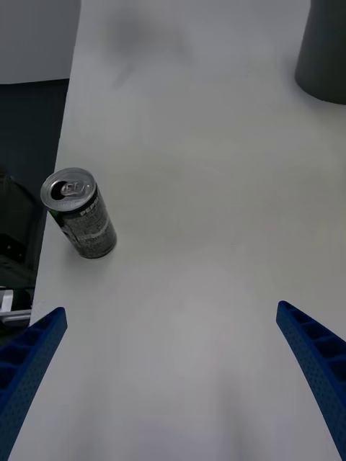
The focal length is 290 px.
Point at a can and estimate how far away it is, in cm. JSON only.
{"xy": [77, 214], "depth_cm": 26.0}
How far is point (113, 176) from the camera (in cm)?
40.0
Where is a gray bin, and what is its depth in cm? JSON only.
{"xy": [324, 50], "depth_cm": 43.6}
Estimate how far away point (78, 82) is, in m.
0.518
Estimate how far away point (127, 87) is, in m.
0.515
